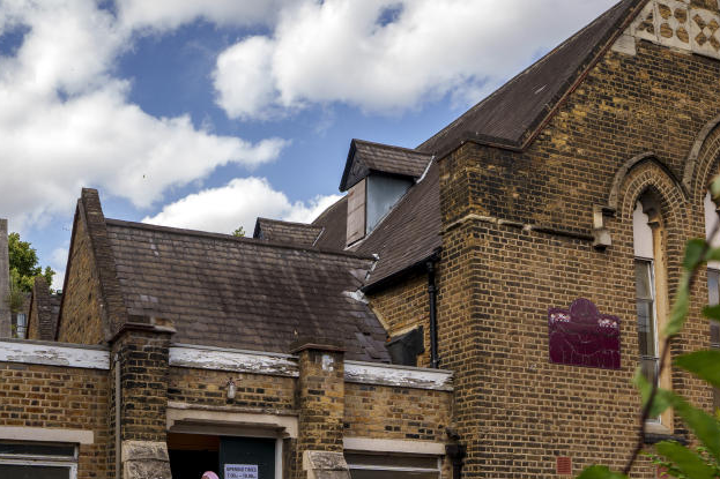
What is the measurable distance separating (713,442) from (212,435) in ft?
46.7

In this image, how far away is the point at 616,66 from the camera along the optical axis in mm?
16349

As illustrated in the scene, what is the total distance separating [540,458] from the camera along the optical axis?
48.2 ft

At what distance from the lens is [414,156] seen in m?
22.0

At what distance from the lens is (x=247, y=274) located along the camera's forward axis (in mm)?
17277

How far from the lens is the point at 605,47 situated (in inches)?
641

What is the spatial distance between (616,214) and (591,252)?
78cm

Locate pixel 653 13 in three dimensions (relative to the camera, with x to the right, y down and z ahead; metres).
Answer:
(4.79, -3.69, 16.91)

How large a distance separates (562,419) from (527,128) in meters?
4.32

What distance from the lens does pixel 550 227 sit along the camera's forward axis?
50.0 feet

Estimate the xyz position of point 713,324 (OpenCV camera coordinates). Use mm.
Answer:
(5624, 1359, 16291)

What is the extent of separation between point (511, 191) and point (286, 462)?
5064 mm

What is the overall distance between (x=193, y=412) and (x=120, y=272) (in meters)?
3.24

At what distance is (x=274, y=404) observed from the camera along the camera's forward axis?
13.9 m

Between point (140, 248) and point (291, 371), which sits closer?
point (291, 371)

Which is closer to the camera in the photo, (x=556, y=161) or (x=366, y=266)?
(x=556, y=161)

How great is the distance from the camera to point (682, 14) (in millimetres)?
17189

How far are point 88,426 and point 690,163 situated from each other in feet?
32.8

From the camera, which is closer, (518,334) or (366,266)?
(518,334)

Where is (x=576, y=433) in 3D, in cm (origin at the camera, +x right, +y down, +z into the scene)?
(315, 283, 1494)

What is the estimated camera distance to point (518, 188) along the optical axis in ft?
50.0
